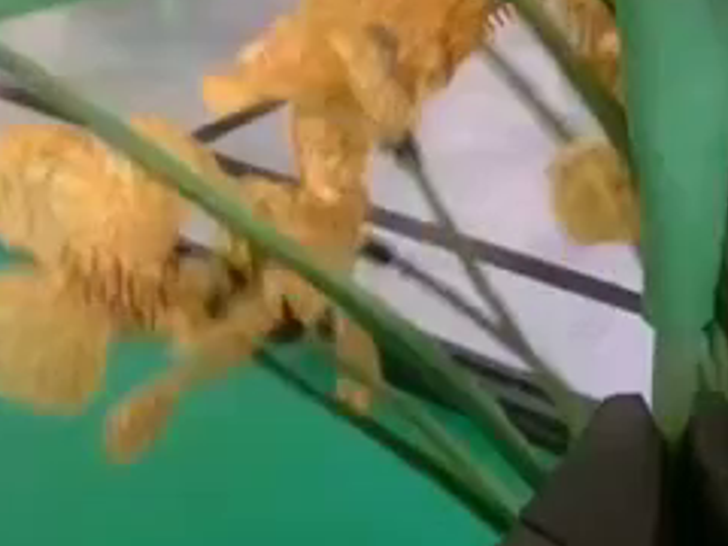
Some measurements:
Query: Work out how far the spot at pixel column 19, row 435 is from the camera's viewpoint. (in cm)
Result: roughly 40.7 centimetres
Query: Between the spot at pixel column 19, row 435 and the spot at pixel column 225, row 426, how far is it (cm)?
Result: roughly 7.6 centimetres
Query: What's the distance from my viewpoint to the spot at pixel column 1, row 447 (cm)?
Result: roughly 40.3 centimetres
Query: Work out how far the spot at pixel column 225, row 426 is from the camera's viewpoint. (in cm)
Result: roughly 40.6 centimetres
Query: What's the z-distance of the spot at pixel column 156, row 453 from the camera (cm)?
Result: roughly 39.5 centimetres
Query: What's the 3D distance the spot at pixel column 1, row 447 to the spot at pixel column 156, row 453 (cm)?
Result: roughly 5.7 centimetres
